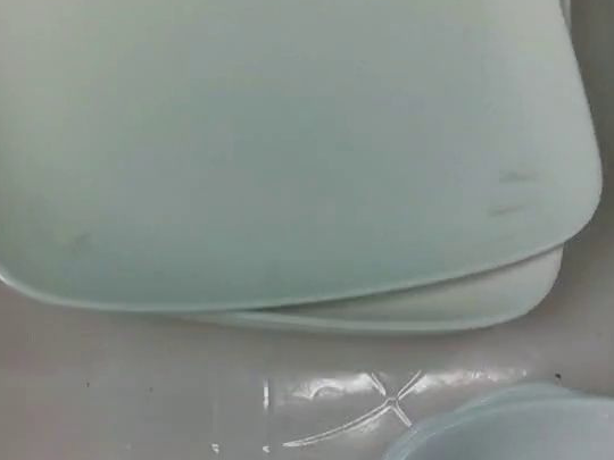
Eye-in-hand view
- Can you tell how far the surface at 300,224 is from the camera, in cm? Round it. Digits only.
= 39
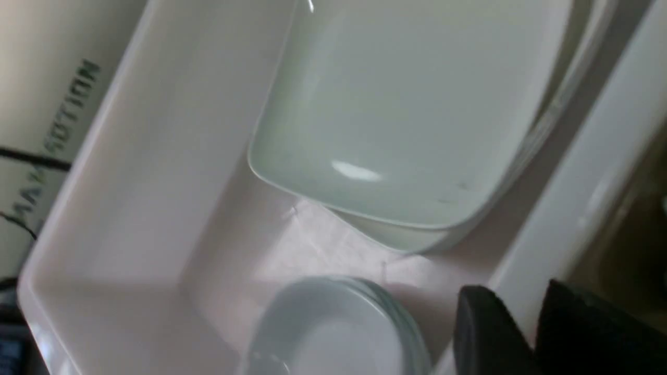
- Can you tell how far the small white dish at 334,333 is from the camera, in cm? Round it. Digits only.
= 33
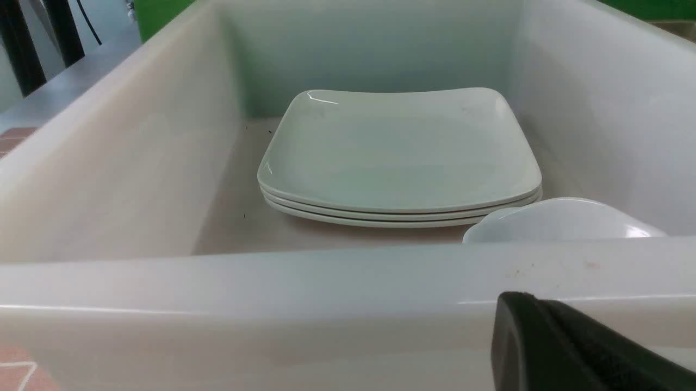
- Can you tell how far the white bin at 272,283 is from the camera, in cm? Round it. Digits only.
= 15
